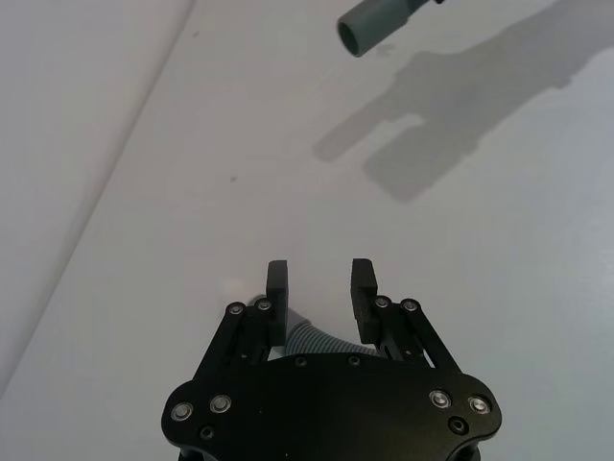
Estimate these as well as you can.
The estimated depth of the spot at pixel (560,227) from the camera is 8.9 inches.
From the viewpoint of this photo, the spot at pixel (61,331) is 11.2 inches away.
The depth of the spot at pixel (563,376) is 7.6 inches.
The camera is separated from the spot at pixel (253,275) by 10.3 inches.
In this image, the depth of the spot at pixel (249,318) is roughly 5.7 inches.
